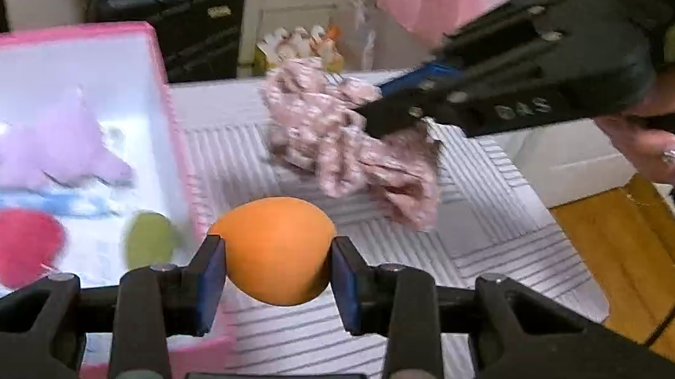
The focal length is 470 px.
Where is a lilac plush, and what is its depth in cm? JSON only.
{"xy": [55, 143], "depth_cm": 35.0}
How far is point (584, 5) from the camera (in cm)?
17.4
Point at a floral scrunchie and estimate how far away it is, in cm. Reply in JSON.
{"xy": [349, 147], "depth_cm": 21.7}
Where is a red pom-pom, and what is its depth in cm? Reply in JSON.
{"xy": [24, 246], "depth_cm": 29.7}
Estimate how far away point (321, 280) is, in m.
0.156
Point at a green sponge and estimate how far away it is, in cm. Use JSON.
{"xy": [150, 240], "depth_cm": 32.1}
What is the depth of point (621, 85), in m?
0.130
